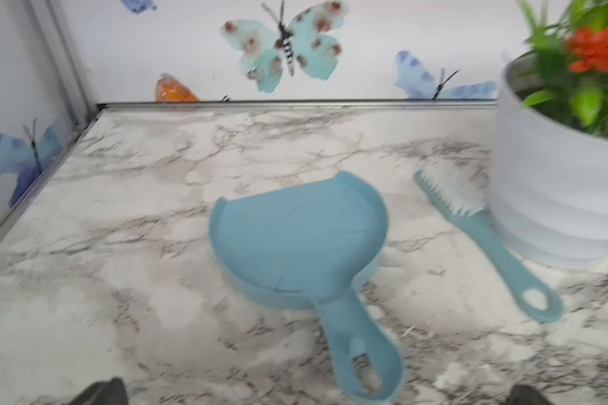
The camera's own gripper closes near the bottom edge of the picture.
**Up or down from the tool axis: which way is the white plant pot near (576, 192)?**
down

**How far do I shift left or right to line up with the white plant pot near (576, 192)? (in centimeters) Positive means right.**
15.9

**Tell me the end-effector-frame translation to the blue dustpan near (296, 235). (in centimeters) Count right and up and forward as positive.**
[-0.9, -9.4, 19.6]

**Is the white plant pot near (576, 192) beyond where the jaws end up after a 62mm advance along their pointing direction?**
yes

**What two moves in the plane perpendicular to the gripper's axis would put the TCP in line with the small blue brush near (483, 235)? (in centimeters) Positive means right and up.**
[14.0, -9.6]

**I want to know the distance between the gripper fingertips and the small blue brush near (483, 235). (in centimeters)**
26.1

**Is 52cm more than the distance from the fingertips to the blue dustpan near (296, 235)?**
yes

